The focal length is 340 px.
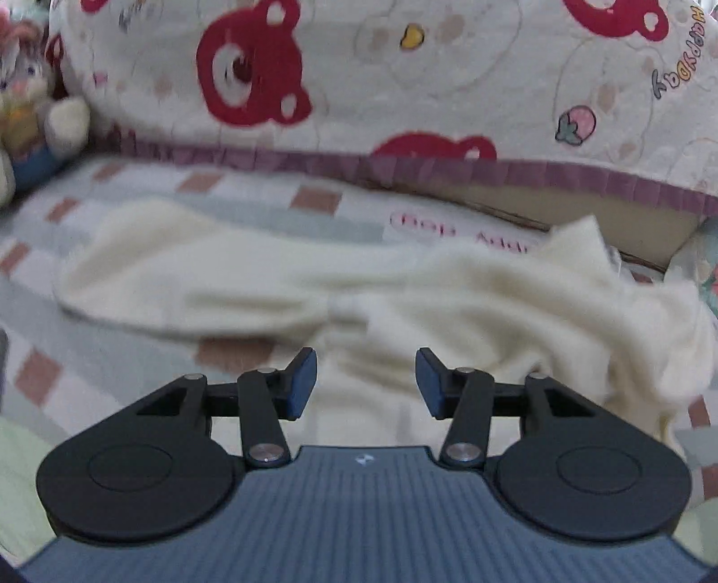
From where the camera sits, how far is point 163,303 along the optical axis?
0.973 ft

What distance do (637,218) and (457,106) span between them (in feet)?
1.273

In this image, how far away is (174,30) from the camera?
396mm

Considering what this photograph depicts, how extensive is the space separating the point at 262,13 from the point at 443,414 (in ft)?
1.846

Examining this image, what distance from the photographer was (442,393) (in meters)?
0.097

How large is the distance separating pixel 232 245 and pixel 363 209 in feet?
0.667

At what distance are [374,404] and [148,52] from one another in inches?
27.47

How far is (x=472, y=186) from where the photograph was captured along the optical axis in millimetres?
506

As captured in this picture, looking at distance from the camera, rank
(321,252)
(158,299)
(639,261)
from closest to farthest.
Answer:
(158,299)
(321,252)
(639,261)

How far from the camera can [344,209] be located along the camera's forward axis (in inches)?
19.02

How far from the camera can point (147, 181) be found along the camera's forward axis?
0.483m

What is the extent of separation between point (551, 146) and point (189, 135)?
0.612 m

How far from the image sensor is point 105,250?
313mm

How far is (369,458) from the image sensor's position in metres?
0.061

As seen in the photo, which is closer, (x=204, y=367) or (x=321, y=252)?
(x=204, y=367)

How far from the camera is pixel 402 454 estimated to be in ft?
0.204

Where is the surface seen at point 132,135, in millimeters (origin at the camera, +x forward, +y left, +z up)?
(515, 465, 297)

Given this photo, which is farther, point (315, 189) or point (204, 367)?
point (315, 189)

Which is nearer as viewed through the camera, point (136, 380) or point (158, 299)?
point (136, 380)

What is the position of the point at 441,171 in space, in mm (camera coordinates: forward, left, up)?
(499, -126, 173)

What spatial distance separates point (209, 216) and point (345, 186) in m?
0.221

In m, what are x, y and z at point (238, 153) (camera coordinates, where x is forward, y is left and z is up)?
(0.527, 0.214, 0.224)

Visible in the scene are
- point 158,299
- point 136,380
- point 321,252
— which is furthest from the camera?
point 321,252
